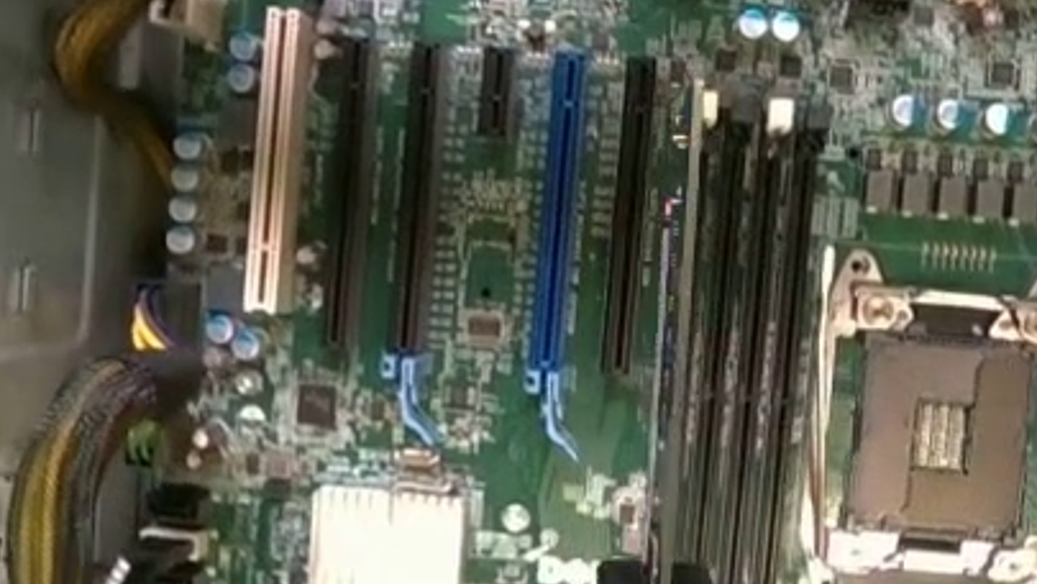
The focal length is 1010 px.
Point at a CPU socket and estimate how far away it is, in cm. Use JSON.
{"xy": [946, 421], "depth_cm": 29.0}
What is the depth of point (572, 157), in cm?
28.4
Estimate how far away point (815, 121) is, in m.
0.271
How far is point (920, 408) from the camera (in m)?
0.290
